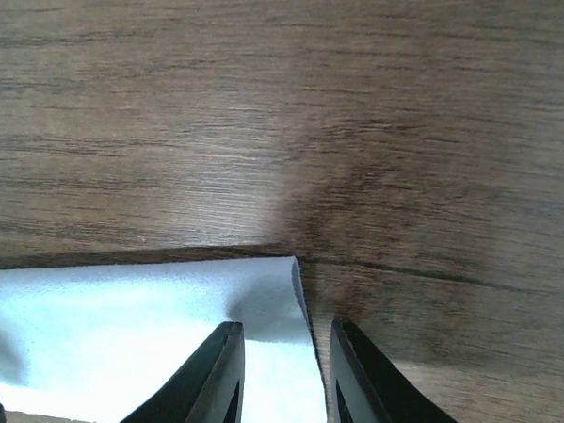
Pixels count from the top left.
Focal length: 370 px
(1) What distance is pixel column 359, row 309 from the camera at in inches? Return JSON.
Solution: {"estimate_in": 3.6}
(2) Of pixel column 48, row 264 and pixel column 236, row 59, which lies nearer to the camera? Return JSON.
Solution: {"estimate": "pixel column 236, row 59"}
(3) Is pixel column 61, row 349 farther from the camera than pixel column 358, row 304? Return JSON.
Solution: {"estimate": true}
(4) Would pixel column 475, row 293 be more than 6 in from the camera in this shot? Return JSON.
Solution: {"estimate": false}
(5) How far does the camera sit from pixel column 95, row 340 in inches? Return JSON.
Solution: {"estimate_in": 4.6}
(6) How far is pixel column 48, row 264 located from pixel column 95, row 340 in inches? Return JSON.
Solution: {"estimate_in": 1.1}
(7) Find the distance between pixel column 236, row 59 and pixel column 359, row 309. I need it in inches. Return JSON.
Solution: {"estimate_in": 2.5}
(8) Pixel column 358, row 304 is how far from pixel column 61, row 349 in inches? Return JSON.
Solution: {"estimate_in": 4.0}
